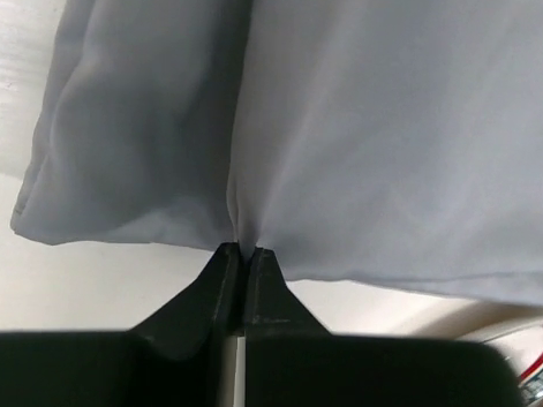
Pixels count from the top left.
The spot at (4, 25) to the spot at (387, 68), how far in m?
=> 0.106 meters or so.
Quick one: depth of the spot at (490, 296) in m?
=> I'd say 0.255 meters.
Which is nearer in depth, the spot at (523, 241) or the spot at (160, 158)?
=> Looks like the spot at (160, 158).
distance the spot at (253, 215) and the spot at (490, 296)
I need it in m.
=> About 0.176 meters apart.
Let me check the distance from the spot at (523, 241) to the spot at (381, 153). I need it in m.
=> ~0.110 meters
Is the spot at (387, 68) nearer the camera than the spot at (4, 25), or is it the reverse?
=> It looks like the spot at (4, 25) is nearer.
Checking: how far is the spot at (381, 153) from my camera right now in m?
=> It's about 0.162 meters away.
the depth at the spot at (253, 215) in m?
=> Approximately 0.146 meters.
